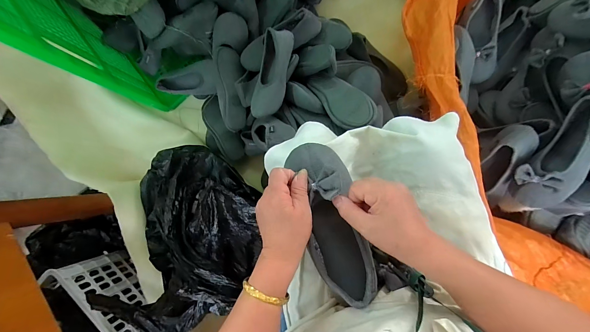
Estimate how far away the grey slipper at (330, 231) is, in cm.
36.0
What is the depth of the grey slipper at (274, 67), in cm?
67.3
